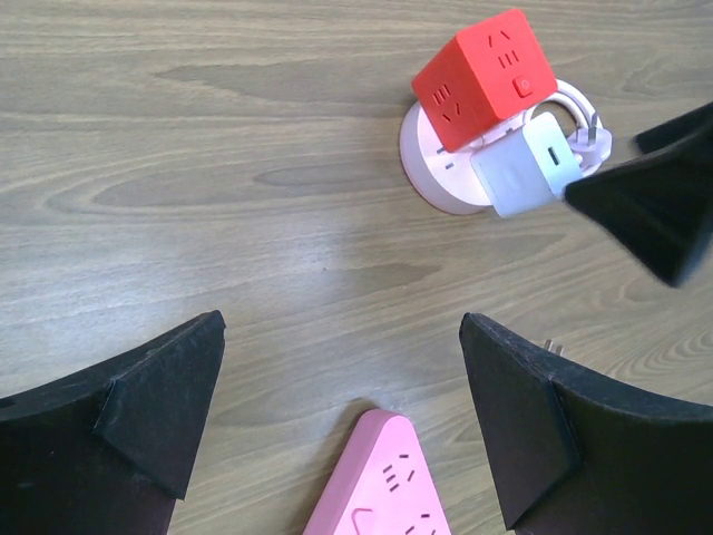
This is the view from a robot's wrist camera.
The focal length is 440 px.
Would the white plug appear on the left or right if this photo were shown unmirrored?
Right
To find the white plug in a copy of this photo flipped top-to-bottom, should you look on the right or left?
Right
